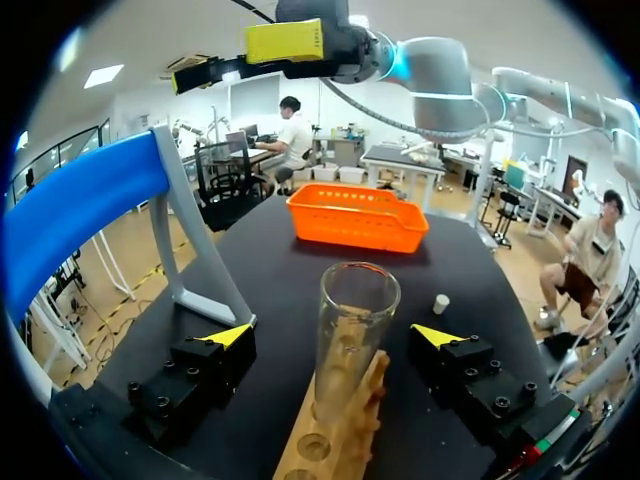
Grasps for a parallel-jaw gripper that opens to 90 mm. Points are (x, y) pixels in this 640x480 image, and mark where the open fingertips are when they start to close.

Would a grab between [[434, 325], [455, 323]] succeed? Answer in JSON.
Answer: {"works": false, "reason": "misses"}

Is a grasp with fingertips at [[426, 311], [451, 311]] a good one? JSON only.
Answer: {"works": true}

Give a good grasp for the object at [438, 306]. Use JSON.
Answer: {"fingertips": [[427, 302], [449, 314]]}

